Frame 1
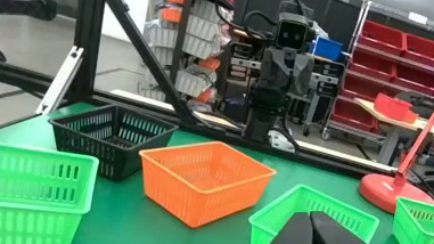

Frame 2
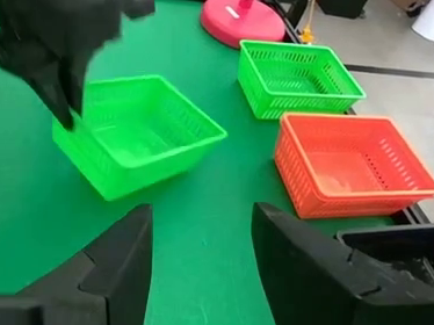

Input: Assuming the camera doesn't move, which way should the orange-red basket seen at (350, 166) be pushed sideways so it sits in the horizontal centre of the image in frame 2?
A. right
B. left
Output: B
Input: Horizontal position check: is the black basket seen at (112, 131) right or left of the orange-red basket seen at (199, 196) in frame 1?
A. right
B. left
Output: B
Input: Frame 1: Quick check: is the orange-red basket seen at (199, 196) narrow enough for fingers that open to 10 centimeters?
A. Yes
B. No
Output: B
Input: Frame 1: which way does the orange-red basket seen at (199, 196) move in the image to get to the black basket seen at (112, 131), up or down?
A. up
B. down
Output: A
